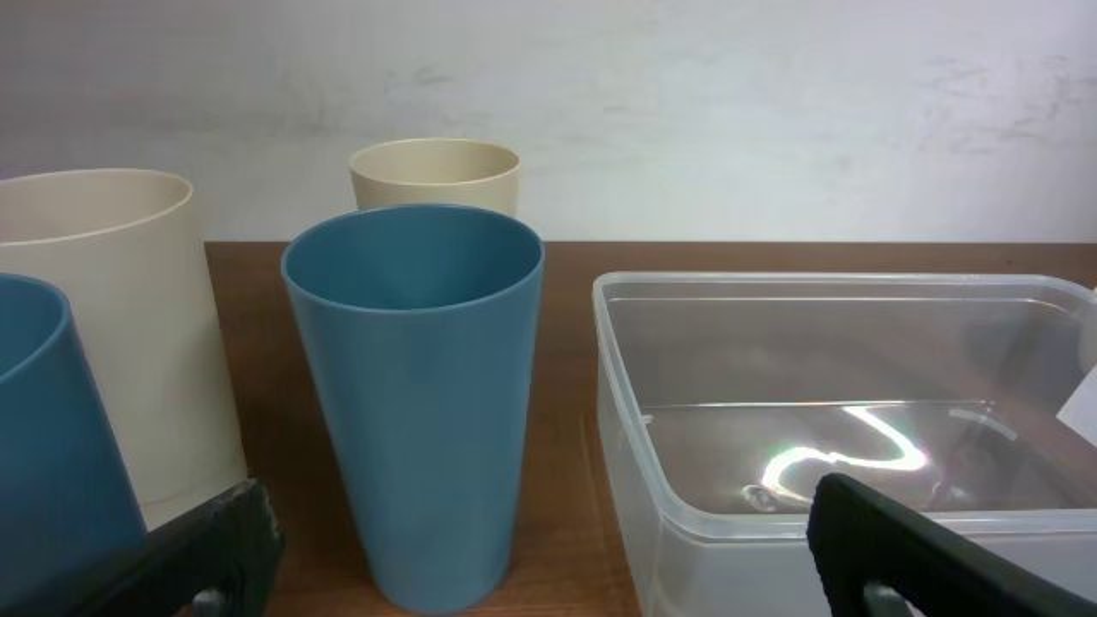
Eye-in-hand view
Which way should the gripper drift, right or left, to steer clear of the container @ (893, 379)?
Left.
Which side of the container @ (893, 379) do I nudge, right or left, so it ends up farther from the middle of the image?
Left.
